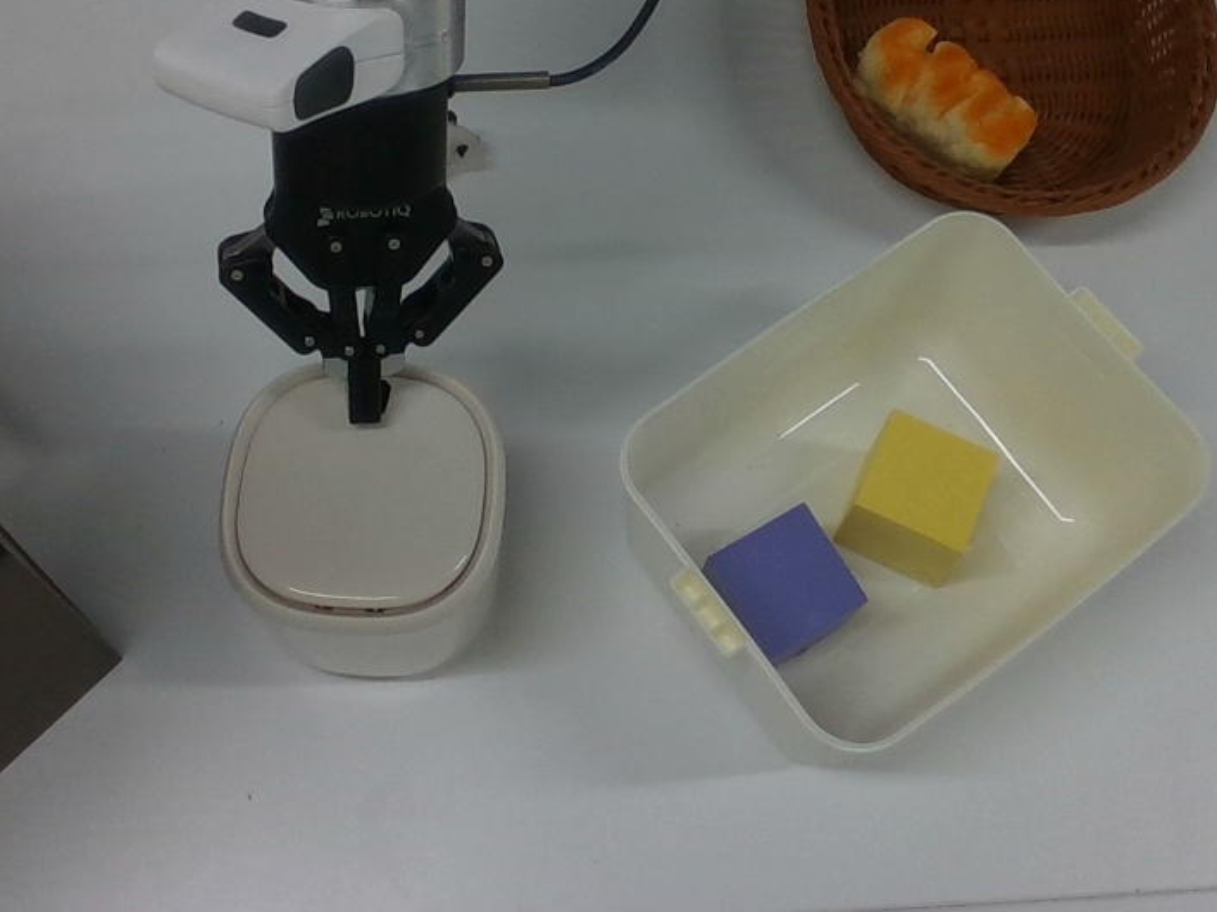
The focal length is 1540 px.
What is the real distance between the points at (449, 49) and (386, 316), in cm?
13.4
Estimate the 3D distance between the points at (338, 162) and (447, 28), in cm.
7.1
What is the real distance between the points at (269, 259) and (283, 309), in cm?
2.3
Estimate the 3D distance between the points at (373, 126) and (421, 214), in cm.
6.5
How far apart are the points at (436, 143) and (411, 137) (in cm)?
1.8
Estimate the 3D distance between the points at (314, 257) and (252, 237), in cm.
2.9
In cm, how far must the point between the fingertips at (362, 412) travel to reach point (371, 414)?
1.3
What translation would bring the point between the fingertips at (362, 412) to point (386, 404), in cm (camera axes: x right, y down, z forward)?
1.2, -0.5, -0.8
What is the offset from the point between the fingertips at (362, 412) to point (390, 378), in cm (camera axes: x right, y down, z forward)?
1.5, -1.7, -1.5
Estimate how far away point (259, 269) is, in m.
0.678
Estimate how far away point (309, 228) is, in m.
0.665
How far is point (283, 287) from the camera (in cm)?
69.4
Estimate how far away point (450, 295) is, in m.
0.696
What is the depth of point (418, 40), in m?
0.602
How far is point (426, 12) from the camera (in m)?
0.599
